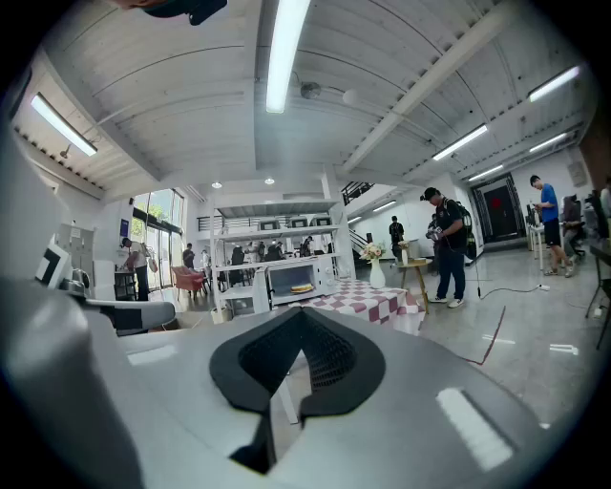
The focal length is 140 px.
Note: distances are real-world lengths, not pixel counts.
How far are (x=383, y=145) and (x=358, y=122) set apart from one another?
870mm

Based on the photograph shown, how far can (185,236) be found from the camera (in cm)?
543.6

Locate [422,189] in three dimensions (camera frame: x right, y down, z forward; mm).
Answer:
(3927, -1560, 3849)

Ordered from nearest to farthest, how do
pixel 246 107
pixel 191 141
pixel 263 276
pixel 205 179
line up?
pixel 263 276 → pixel 246 107 → pixel 191 141 → pixel 205 179

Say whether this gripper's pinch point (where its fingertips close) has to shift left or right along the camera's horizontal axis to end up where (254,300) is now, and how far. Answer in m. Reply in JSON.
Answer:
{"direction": "left", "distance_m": 0.161}

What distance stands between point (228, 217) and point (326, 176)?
202.4cm

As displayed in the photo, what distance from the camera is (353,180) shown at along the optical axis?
3264 mm

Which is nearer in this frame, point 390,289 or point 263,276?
point 263,276

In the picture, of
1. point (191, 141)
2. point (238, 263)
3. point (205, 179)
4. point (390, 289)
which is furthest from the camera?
point (238, 263)

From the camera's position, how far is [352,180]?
325.6cm

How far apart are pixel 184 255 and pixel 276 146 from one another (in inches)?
159.58

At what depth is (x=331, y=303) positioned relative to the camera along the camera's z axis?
2.470 ft

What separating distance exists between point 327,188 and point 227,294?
2.53 meters

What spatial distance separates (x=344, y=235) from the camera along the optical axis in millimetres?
2353

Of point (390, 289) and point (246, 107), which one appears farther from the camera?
point (246, 107)

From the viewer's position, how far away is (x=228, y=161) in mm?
2330

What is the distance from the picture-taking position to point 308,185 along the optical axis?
539.1 centimetres

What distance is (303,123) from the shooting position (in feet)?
5.93

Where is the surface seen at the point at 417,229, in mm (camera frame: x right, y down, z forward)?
(3914, -239, 4196)

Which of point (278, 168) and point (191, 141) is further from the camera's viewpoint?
point (278, 168)

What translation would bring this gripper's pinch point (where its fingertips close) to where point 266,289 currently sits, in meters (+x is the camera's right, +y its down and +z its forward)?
(-0.122, 0.132, 0.370)

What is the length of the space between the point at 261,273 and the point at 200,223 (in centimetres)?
773.9

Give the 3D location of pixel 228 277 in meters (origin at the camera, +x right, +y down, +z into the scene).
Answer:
(-1.237, 0.672, 2.168)

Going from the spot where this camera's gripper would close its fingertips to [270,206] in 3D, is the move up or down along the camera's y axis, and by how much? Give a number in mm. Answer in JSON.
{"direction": "up", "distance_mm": 505}

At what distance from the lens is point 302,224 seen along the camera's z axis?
2.21 meters

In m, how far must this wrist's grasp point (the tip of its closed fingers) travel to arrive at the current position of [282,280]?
0.95

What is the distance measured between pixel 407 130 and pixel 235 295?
12.620 ft
